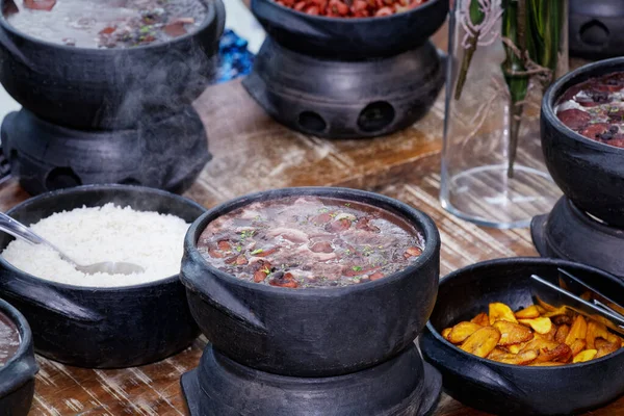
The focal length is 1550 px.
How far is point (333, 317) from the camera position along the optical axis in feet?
7.51

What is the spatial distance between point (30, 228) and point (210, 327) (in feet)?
2.73

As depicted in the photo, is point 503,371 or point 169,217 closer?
point 503,371

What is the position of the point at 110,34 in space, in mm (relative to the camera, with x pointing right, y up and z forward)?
(-450, 387, 3471)

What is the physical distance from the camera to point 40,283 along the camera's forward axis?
9.07ft

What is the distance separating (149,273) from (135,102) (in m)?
0.58

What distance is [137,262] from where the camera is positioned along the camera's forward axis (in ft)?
9.96

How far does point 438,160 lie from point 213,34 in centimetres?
77

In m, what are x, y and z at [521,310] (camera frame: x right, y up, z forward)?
(0.41, -0.20, 3.03)

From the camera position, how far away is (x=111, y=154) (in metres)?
3.51

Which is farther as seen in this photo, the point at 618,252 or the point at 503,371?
the point at 618,252

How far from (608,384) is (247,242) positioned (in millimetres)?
665

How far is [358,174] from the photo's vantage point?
12.7 feet

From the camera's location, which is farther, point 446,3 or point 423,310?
point 446,3

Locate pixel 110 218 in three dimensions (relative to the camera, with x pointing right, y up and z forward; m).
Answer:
(-0.42, -0.02, 3.21)

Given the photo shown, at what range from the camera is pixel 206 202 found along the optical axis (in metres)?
3.74

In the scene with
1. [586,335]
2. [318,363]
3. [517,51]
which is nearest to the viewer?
[318,363]

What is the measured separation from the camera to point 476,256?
345 cm

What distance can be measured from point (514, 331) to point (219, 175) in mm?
1268

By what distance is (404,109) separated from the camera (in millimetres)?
3990

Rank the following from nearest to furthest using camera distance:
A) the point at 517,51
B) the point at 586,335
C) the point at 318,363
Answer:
the point at 318,363
the point at 586,335
the point at 517,51

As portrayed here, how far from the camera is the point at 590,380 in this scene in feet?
8.48

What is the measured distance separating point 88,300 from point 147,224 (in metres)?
0.45
